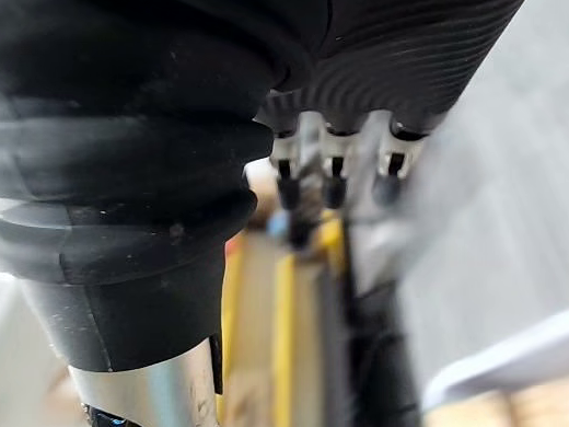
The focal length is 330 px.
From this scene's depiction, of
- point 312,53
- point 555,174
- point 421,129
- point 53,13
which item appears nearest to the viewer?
point 53,13

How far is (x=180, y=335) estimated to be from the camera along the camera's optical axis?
0.065m

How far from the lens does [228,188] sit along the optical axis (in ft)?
0.210

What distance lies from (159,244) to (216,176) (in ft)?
0.050

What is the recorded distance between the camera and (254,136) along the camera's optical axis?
67 millimetres

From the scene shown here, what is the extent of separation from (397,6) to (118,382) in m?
0.081

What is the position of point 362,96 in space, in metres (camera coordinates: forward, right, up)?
(0.089, 0.020, 0.030)

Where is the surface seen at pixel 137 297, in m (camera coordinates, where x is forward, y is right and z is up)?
(0.057, -0.025, -0.014)

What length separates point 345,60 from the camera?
7.1 cm

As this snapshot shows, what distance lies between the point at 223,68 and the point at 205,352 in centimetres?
5.7

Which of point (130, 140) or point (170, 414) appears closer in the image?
point (130, 140)

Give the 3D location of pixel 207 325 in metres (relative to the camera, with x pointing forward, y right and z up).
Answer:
(0.071, -0.017, -0.024)

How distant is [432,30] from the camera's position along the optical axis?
0.063 m

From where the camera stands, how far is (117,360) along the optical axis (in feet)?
0.194

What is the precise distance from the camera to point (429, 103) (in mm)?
91

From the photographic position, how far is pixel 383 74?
7.8 cm

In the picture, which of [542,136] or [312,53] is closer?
[312,53]

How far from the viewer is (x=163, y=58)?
0.149 feet

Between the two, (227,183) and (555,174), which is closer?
(227,183)

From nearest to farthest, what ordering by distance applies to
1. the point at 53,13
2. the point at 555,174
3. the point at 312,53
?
the point at 53,13 < the point at 312,53 < the point at 555,174

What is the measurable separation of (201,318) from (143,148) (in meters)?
0.038
